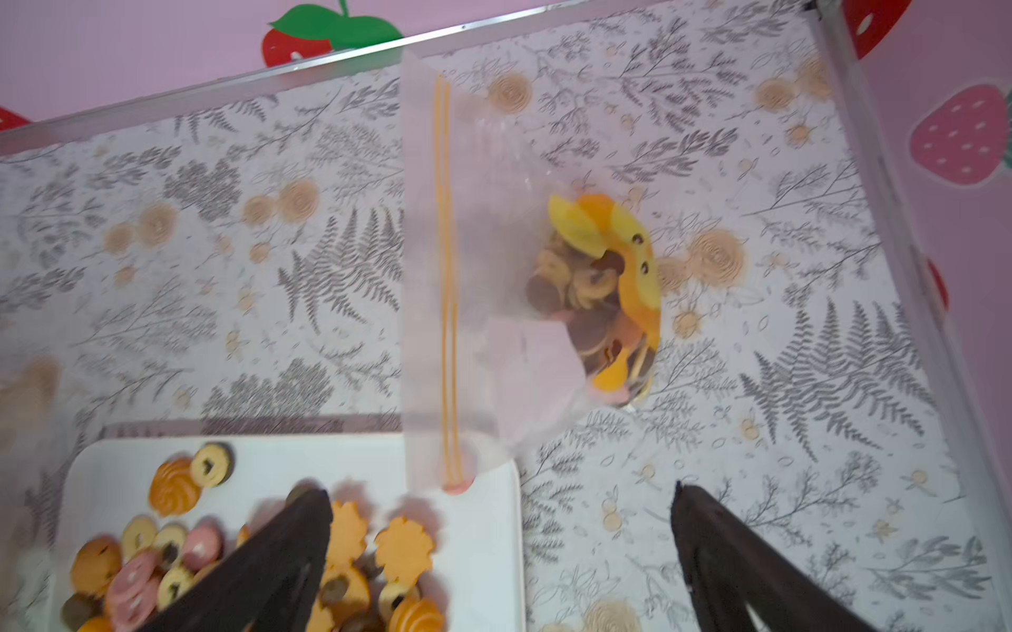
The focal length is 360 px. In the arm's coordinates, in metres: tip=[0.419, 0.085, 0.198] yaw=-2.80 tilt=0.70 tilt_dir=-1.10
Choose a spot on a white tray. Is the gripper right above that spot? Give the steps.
White tray: pixel (472, 582)
Going straight down, the gripper lands at: (527, 437)
Offset right in the image: about -0.041 m
Offset up in the image: about -0.096 m
Image right, in the arm's axes = (cos(yaw), sin(yaw)) = (cos(-2.80), sin(-2.80)) = (-0.942, -0.335)
Image up, in the arm's axes = (-sin(yaw), cos(yaw)) = (0.335, -0.942)
Move = offset right * image right + offset up * image up = -0.041 * (-0.942, -0.335) + (-0.096) * (0.335, -0.942) = (0.006, 0.104) m
New position = tip + move = (0.419, 0.085) + (0.006, 0.104) = (0.425, 0.189) m
Distance to move = sqrt(0.006^2 + 0.104^2) = 0.104 m
Lined up (within 0.02 m)? 0.104 >= 0.02, so no
